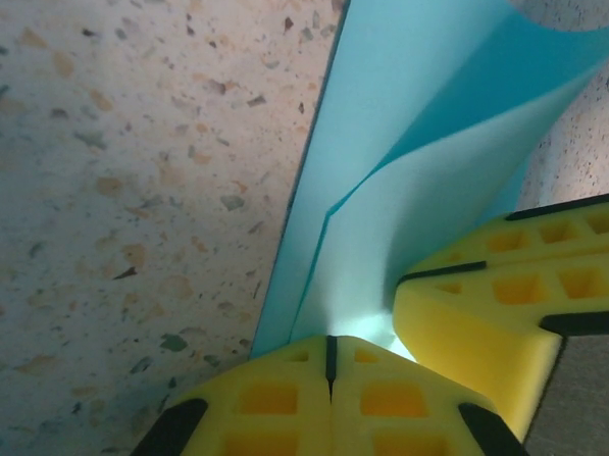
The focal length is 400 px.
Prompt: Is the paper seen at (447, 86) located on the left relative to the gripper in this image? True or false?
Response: False.

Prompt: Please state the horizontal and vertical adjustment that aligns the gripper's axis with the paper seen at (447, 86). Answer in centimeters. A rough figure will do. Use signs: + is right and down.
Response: [3, -6]

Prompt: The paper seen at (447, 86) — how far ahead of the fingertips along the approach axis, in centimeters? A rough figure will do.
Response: 3

